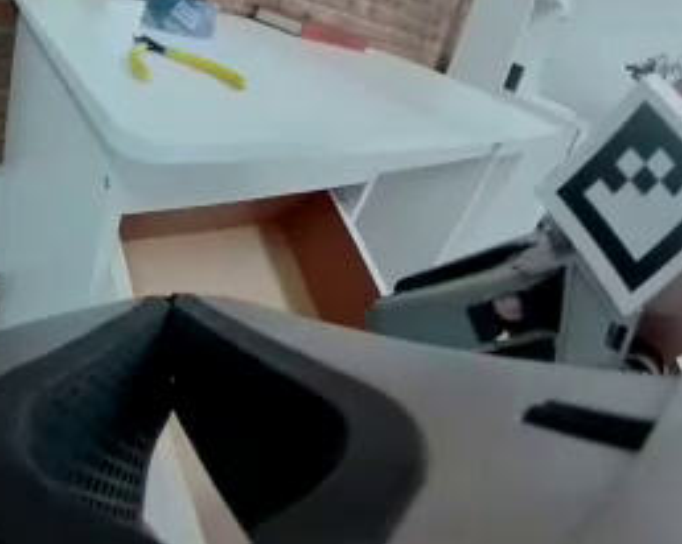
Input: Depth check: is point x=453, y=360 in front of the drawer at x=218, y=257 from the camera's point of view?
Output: Yes.
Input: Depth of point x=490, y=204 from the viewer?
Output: 123.0 centimetres.
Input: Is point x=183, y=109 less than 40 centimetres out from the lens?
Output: Yes.
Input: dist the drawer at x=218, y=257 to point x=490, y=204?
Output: 97.4 centimetres.
